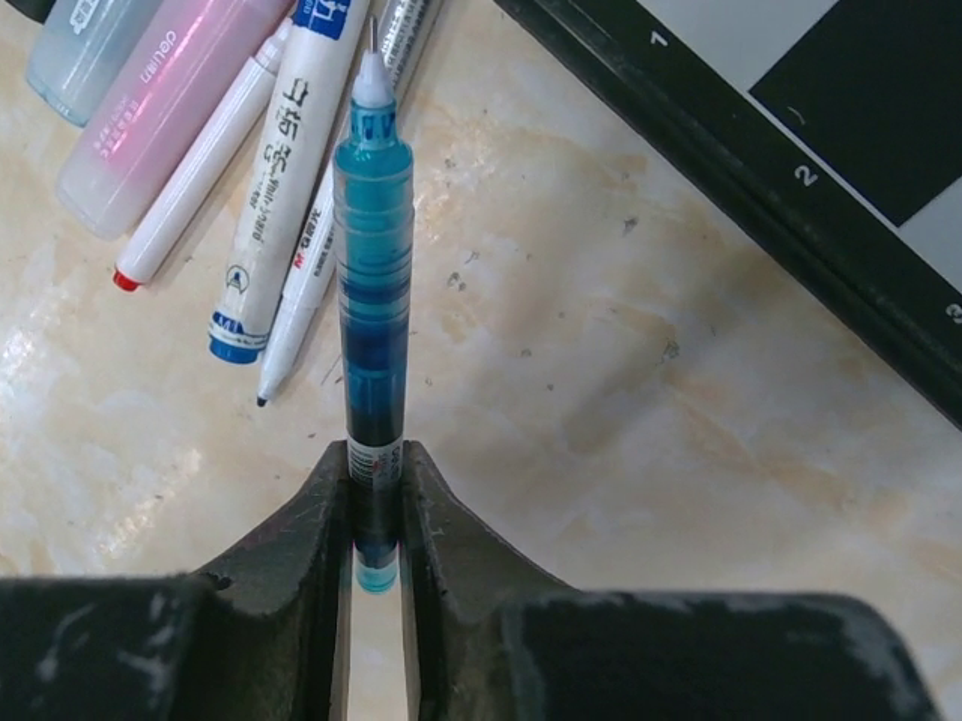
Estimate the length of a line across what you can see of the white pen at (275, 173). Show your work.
True size ~ 1.4 cm
Edges: (254, 167), (312, 185)
Size in the image = sqrt((312 - 254)**2 + (185 - 167)**2) = 61 px
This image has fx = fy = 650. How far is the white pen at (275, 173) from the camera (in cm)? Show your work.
Depth = focal length * true size / size in the image = 650 * 1.4 / 61 = 14.9 cm
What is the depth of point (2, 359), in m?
0.207
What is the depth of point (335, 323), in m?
0.170
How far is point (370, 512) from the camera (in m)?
0.120
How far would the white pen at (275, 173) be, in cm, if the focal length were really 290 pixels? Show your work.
Depth = focal length * true size / size in the image = 290 * 1.4 / 61 = 6.7 cm
